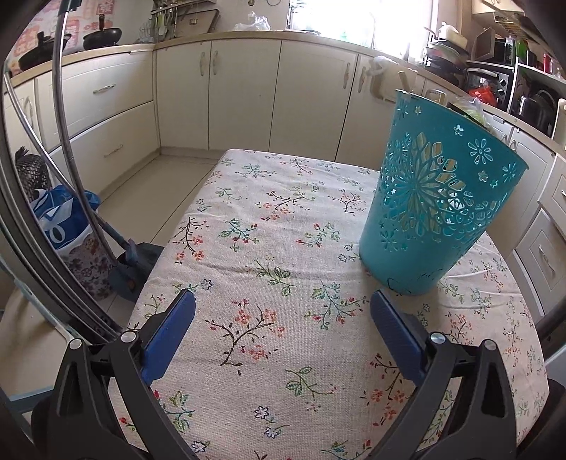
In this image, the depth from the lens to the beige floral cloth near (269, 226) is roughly 0.223m.
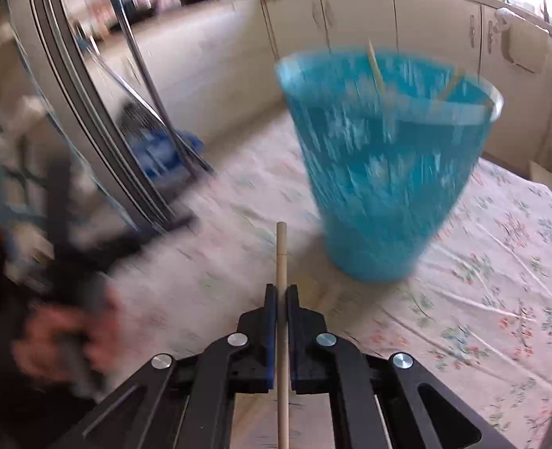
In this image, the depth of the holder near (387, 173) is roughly 0.102m.
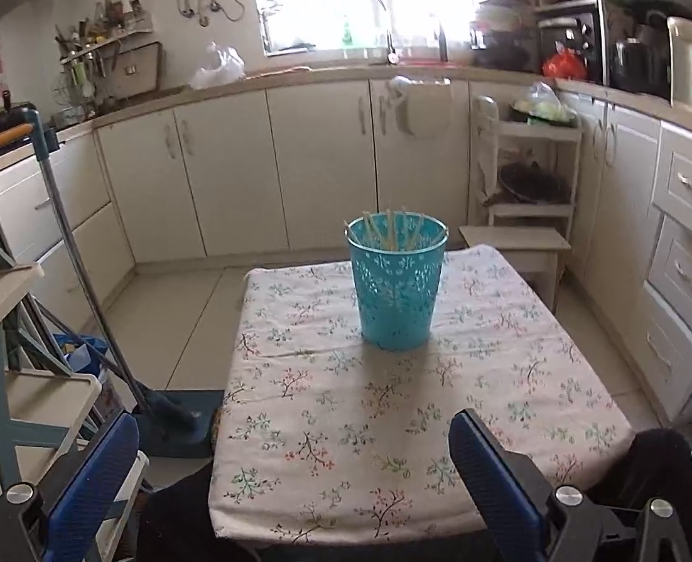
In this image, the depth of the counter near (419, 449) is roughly 0.388m.
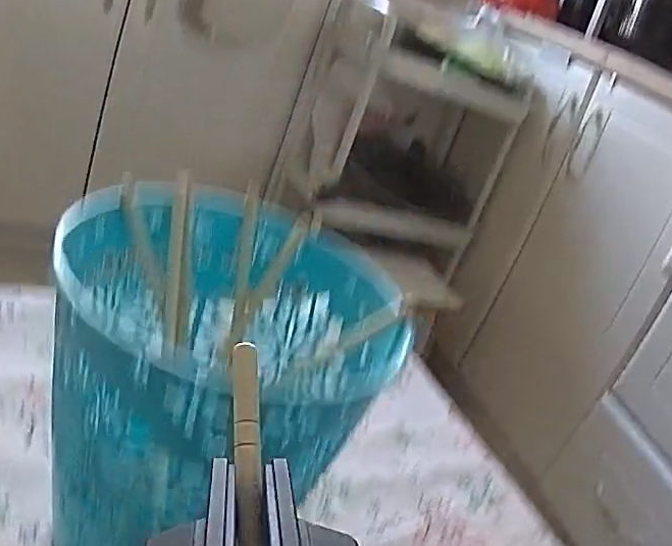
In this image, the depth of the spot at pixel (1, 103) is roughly 1.008m.
